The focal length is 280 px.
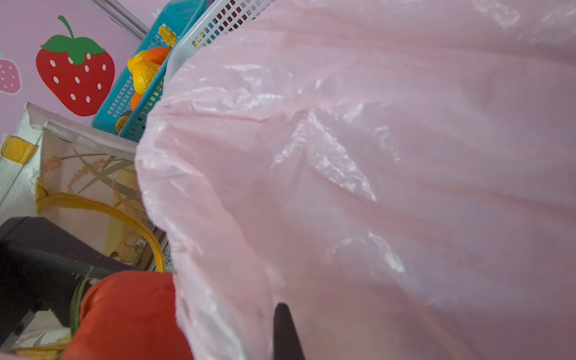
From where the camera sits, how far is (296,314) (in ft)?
0.45

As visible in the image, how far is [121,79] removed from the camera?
668 millimetres

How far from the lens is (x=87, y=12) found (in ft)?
2.26

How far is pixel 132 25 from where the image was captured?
2.470ft

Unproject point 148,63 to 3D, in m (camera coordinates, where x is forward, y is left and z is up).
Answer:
(0.551, 0.285, 0.223)

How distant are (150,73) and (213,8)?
19.2cm

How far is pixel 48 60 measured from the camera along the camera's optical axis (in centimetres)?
64.0

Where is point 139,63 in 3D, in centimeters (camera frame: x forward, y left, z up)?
(54.4, 29.9, 22.0)

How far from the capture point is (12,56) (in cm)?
59.2

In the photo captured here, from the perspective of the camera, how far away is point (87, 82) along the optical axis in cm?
70.4

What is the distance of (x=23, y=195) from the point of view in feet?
1.42

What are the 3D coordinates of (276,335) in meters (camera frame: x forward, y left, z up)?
(0.080, 0.003, -0.039)

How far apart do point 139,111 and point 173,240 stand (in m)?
0.47

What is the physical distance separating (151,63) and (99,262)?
53.7 cm

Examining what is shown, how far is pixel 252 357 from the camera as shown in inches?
2.85

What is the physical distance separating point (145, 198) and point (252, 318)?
7.2cm
